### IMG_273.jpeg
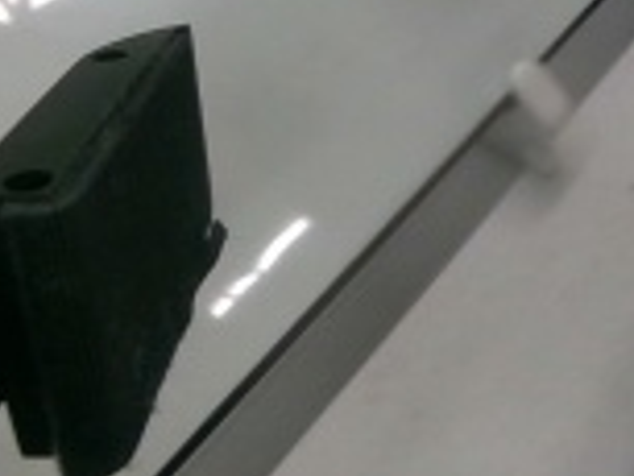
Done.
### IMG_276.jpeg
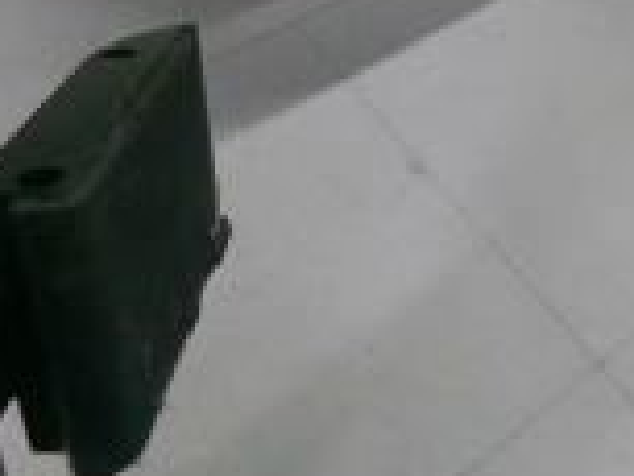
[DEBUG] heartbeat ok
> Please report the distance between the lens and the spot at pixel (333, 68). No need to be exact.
18 cm
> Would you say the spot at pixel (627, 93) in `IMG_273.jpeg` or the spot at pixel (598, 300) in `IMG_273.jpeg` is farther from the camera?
the spot at pixel (627, 93) in `IMG_273.jpeg`
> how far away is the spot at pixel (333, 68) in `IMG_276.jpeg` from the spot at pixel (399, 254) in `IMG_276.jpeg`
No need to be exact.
4 cm
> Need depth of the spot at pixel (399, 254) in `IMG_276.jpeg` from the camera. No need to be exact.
16 cm
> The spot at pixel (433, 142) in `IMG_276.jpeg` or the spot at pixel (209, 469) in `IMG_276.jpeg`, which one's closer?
the spot at pixel (209, 469) in `IMG_276.jpeg`
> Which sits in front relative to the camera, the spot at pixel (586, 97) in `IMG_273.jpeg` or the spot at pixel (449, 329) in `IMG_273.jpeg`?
the spot at pixel (449, 329) in `IMG_273.jpeg`
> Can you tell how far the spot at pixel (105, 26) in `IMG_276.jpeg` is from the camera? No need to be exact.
18 cm
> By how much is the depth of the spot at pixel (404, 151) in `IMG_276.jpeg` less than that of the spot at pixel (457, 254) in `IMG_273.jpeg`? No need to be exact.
9 cm
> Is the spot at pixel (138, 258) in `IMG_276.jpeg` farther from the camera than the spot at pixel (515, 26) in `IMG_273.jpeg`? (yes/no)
no
